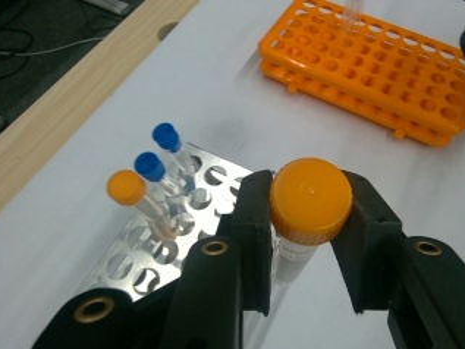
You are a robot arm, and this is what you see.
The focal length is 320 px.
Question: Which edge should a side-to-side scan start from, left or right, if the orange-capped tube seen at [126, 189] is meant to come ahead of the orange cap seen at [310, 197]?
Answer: left

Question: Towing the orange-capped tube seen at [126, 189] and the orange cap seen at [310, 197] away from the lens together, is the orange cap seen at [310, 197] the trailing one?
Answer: yes

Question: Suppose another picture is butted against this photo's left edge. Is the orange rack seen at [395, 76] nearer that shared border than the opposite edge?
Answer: no

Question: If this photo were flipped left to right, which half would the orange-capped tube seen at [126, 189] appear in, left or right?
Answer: right

